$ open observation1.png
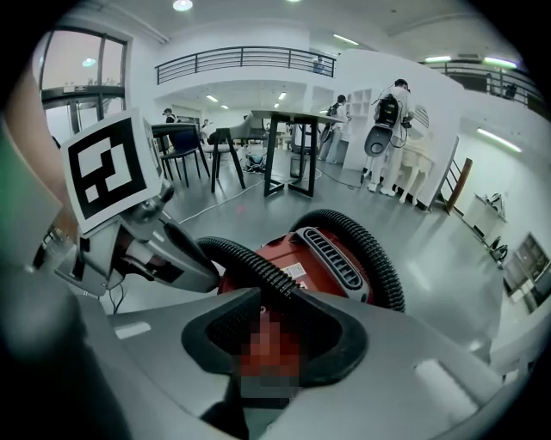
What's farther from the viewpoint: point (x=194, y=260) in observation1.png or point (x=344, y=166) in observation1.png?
point (x=344, y=166) in observation1.png
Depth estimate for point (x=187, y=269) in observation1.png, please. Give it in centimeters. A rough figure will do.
10 cm
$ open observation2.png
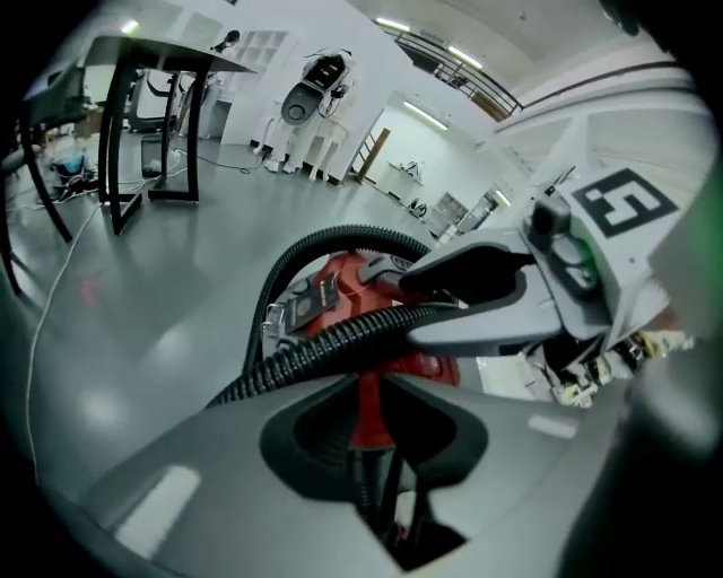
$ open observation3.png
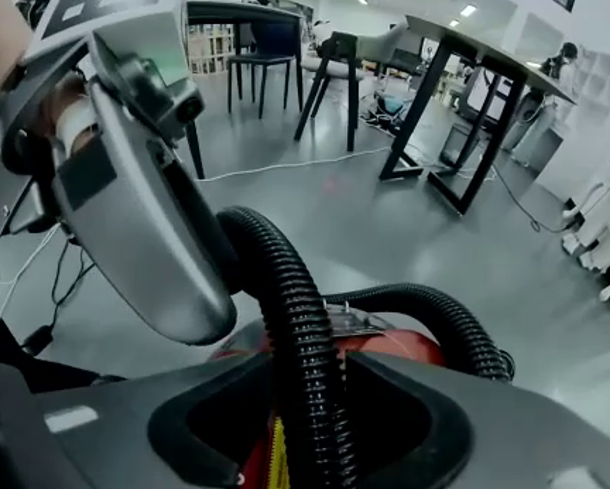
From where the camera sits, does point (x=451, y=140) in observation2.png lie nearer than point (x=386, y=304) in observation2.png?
no
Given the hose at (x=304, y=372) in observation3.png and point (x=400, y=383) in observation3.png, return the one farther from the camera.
the hose at (x=304, y=372) in observation3.png
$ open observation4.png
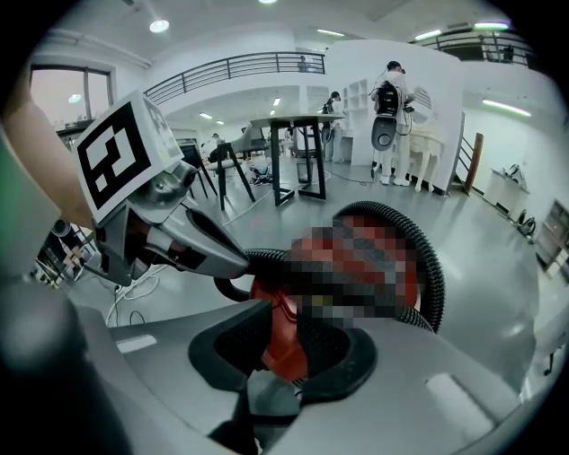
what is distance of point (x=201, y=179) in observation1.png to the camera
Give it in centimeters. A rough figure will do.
165 cm
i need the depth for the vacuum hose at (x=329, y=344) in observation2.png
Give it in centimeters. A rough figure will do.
12 cm
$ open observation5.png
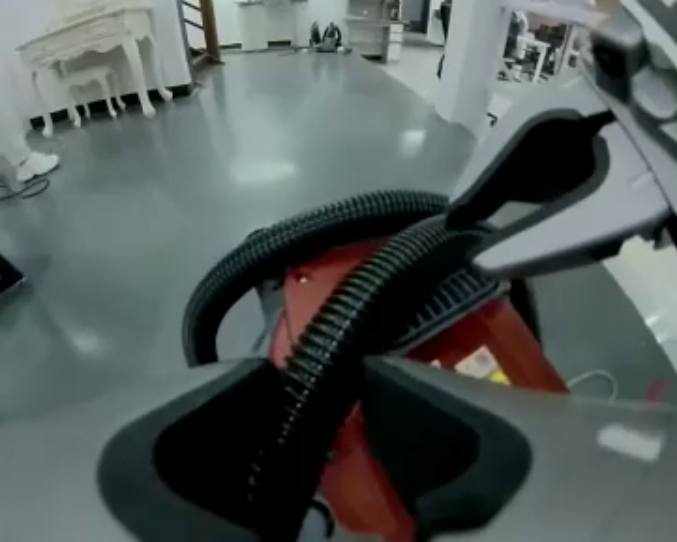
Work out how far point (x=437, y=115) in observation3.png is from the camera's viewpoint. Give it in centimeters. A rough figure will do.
235 cm
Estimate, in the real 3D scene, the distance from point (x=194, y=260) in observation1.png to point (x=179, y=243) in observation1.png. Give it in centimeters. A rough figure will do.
5 cm
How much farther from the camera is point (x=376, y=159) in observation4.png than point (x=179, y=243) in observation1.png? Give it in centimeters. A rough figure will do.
239 cm
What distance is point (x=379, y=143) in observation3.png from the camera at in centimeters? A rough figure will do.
139 cm
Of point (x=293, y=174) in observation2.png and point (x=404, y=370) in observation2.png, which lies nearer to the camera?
point (x=404, y=370) in observation2.png
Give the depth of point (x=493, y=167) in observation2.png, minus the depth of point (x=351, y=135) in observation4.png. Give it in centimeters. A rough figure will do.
116 cm
